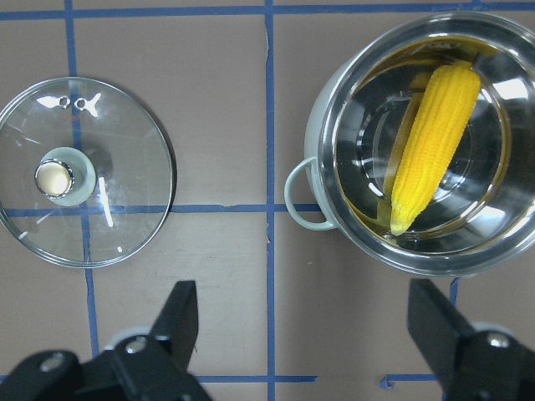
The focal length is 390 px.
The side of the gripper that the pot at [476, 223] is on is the right.
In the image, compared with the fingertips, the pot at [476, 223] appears higher.
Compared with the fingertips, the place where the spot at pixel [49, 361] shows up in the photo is lower.
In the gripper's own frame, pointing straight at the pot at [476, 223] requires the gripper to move down.
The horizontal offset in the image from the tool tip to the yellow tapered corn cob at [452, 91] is 6.1 in right.
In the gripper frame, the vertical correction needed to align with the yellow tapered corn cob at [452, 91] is 3.7 in up.
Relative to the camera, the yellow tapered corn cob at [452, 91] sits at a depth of 14.8 in.
